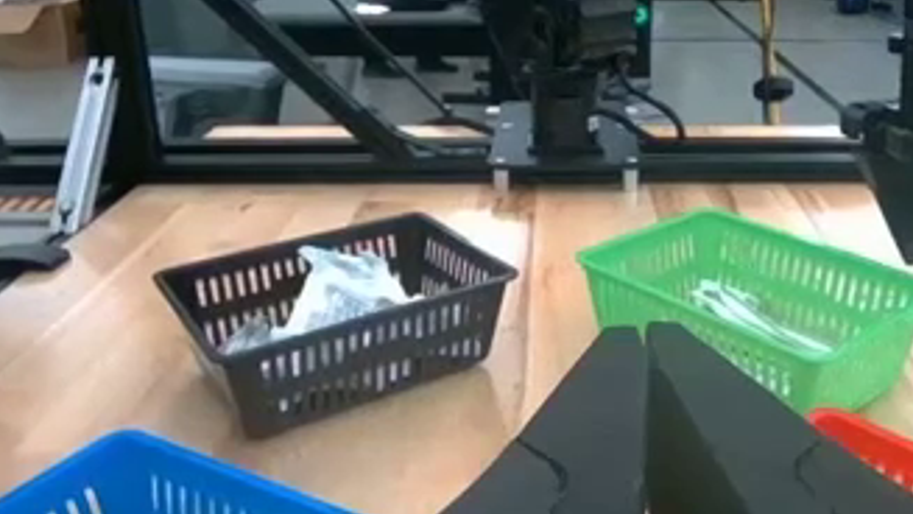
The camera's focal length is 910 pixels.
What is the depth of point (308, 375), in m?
0.418
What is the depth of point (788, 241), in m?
0.505
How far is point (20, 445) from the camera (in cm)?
41.1
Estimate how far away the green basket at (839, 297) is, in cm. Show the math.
Actual size ≈ 17.0 cm
Edge pixels: (587, 250), (906, 361)
Apparent size = √((906 − 587)² + (361 − 250)²) = 338 px
Depth = focal length × actual size ÷ apparent size = 910 × 17.0 ÷ 338 = 45.8 cm
